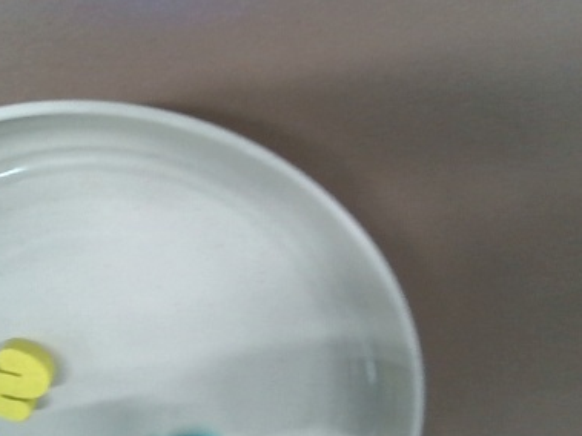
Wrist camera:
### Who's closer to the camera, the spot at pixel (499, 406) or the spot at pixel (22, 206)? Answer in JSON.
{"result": "spot at pixel (22, 206)"}

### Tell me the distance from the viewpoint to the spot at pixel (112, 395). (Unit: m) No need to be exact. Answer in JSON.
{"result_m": 0.19}

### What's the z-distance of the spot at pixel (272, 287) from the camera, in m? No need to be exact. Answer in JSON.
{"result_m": 0.19}

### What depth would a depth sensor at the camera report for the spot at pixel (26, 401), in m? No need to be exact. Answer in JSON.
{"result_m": 0.18}

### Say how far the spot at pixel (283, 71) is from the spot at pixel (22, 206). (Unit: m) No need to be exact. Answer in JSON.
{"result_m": 0.09}

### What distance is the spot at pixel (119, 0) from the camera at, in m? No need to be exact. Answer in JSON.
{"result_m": 0.17}

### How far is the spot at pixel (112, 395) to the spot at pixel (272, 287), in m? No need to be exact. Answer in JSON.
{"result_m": 0.06}

